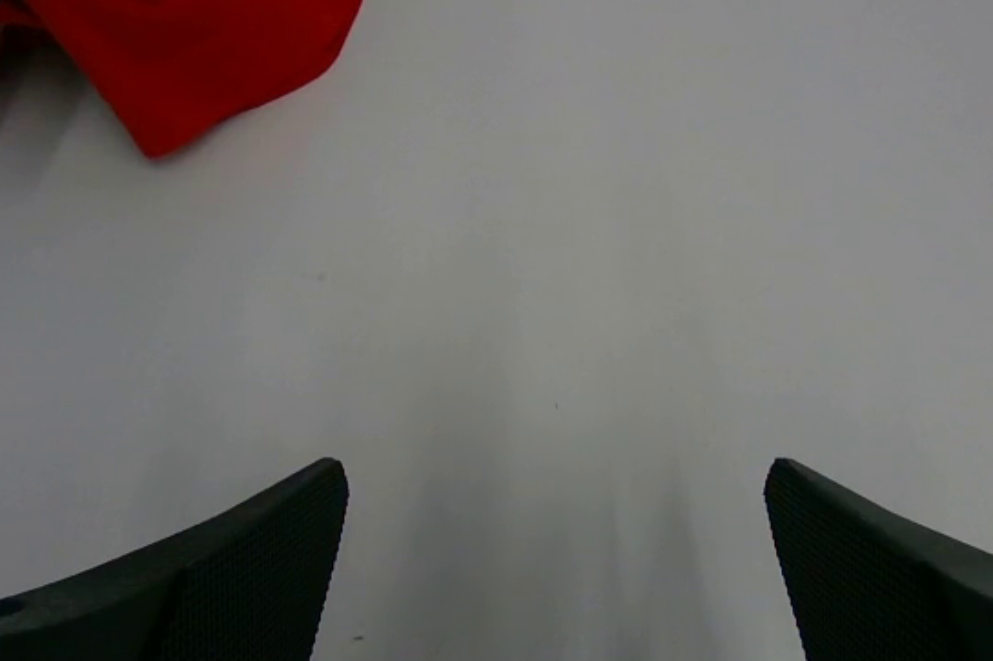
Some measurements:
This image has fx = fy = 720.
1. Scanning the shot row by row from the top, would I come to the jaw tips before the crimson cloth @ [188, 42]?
No
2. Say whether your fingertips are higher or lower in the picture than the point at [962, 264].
Lower
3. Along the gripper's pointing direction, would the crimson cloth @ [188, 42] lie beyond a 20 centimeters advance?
No
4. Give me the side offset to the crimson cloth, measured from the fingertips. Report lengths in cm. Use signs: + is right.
-11.4
